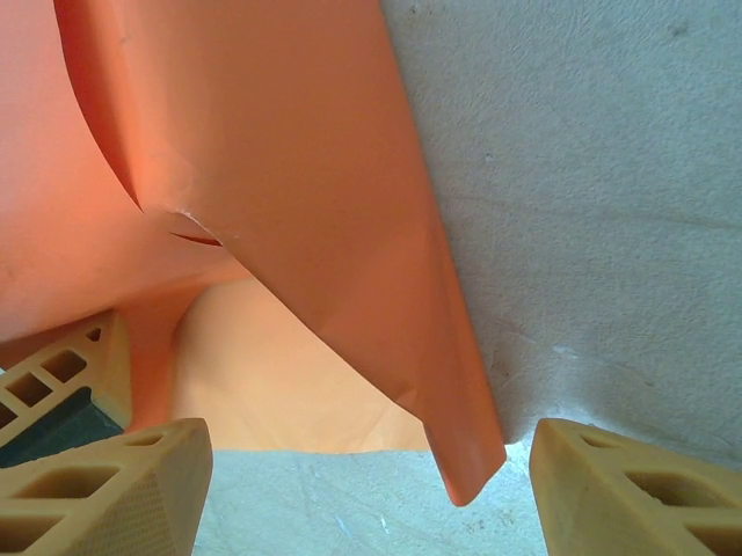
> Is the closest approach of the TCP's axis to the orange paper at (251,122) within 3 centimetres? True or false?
False
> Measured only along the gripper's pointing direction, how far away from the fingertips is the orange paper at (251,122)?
About 0.7 inches
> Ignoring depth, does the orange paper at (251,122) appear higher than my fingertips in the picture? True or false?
True
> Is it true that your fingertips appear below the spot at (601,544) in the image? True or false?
False
